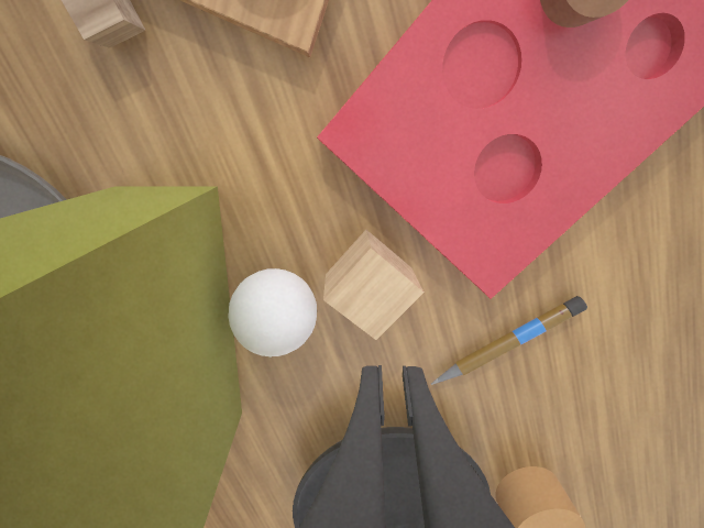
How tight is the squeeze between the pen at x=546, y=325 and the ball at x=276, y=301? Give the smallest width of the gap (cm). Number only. 9
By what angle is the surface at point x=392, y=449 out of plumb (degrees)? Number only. 90
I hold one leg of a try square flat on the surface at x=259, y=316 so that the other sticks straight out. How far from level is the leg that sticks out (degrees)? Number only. 67
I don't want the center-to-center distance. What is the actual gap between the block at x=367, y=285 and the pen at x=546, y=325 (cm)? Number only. 7
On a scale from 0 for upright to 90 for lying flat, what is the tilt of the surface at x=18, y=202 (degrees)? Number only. 90
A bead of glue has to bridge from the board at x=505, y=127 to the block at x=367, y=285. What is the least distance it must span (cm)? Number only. 2
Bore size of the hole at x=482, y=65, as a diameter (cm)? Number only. 4
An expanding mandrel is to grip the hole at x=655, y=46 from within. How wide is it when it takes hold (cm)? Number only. 3
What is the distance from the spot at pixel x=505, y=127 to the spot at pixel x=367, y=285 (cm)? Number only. 11
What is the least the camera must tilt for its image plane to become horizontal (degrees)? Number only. 20
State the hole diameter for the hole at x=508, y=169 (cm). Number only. 4
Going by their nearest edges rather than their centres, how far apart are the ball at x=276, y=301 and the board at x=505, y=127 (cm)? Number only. 6
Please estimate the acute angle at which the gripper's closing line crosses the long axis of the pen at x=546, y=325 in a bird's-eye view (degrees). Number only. 33
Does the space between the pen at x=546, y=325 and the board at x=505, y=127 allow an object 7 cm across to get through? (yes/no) no
